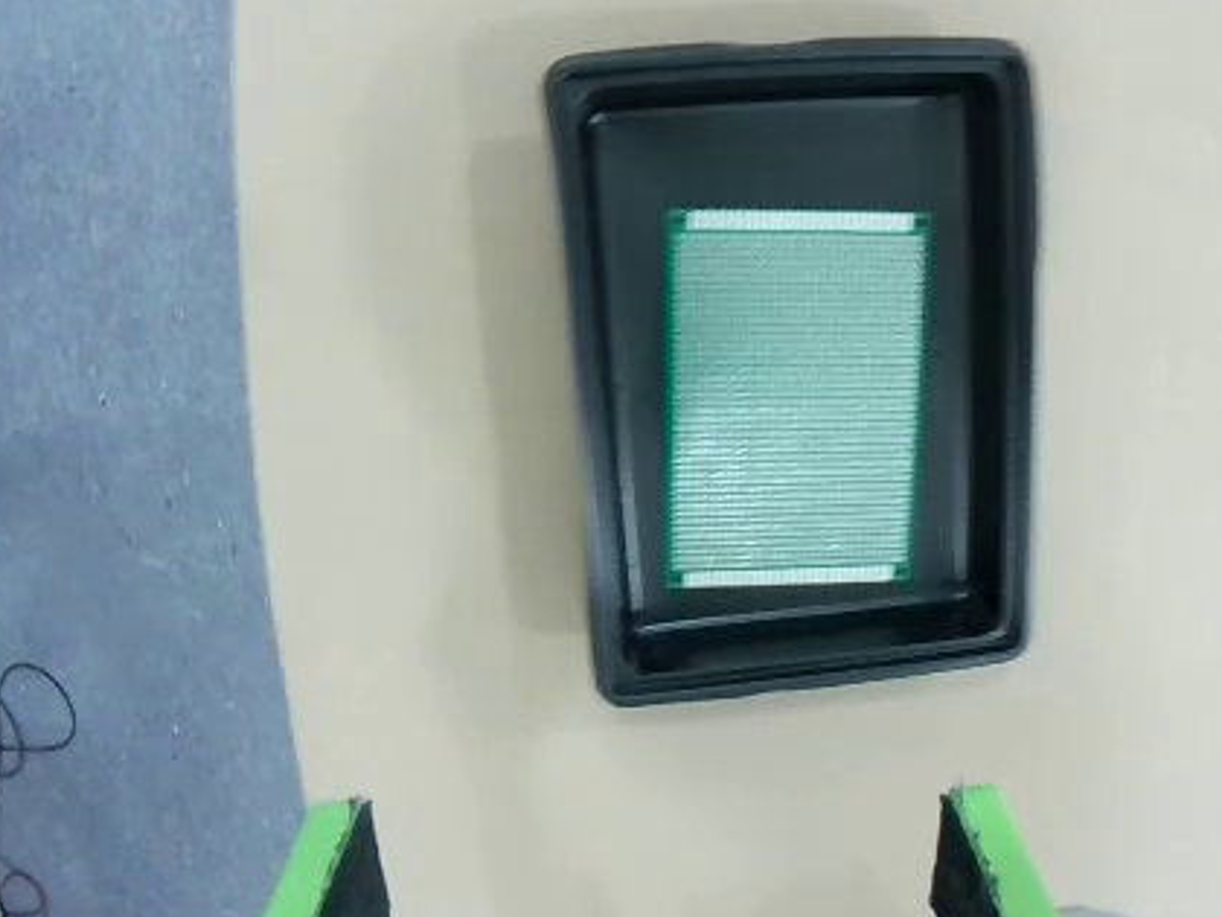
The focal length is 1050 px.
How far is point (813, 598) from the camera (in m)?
0.342
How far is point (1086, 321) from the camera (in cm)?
32.2
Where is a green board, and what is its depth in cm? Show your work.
Pixel: (795, 394)
Endpoints: (798, 211), (798, 586)
Size in pixels = 586 - 211 = 375 px
True size ≈ 12.0 cm
Distance from the camera = focal length * true size / size in pixels = 1050 * 12.0 / 375 = 33.6 cm
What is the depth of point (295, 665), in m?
0.341
